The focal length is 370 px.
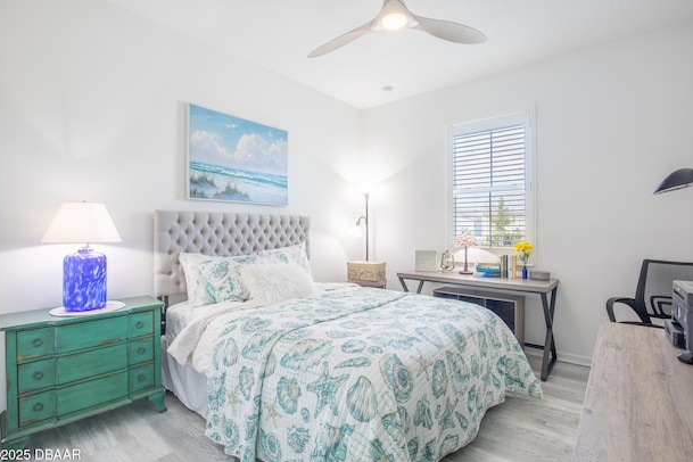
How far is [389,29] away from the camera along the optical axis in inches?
83.1

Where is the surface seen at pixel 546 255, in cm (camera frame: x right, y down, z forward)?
(191, 23, 345)

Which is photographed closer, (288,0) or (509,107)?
(288,0)

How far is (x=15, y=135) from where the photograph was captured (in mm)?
2270

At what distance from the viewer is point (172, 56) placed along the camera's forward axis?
2.98 meters

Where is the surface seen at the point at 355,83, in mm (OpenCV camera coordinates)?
(103, -1601, 3986)

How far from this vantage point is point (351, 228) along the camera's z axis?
4.64 metres

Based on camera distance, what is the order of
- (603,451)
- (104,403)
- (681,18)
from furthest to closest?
(681,18)
(104,403)
(603,451)

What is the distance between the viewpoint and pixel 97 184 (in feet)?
8.48

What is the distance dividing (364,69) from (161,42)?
70.6 inches

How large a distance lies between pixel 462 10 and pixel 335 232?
2.62 metres

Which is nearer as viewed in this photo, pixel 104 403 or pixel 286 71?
pixel 104 403

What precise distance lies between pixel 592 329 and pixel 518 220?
46.1 inches

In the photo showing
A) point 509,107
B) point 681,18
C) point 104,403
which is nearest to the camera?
point 104,403

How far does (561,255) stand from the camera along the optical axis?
11.1ft

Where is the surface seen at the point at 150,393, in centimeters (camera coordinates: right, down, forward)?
(-129, 107, 242)

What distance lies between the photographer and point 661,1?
252 centimetres

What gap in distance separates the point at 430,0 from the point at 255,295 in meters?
2.40

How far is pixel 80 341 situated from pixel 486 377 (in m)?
2.43

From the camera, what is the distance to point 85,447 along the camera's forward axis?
208 centimetres

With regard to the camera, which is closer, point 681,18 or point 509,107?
point 681,18

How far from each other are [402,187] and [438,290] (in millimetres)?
1359

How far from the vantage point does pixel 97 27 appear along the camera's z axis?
8.51ft
